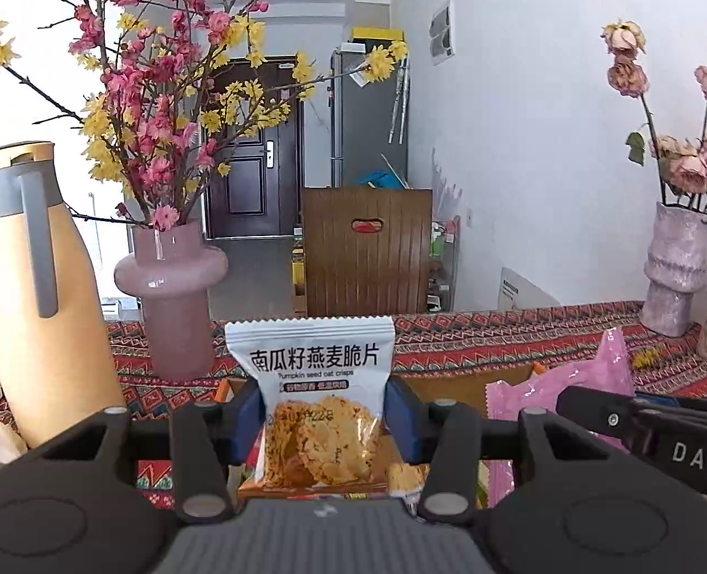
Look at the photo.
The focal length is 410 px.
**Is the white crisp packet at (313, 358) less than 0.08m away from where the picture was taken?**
No

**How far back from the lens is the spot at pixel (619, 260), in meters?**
0.952m

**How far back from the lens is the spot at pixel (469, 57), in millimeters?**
1754mm

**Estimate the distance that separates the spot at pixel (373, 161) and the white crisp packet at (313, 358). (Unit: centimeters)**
304.8cm

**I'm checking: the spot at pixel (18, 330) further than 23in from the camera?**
No

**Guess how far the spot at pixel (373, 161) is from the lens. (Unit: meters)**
3.026m

